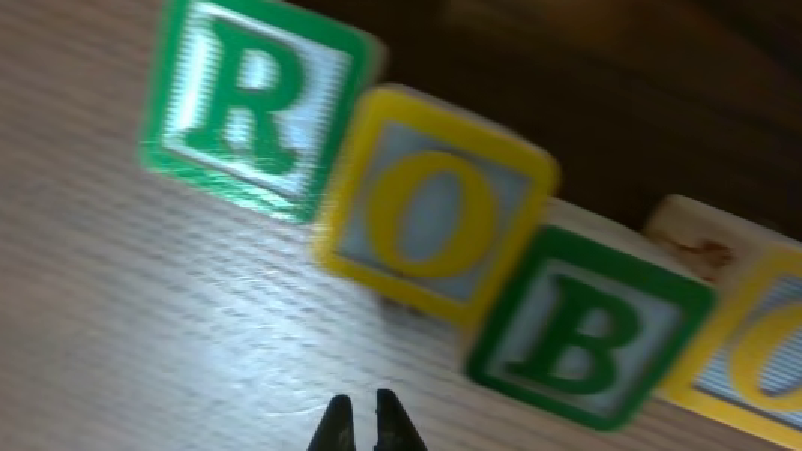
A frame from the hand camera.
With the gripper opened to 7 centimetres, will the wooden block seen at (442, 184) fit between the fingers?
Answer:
yep
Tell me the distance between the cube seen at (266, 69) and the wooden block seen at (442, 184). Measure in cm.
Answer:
about 3.1 centimetres
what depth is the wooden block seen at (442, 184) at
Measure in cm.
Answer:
about 7.2 centimetres
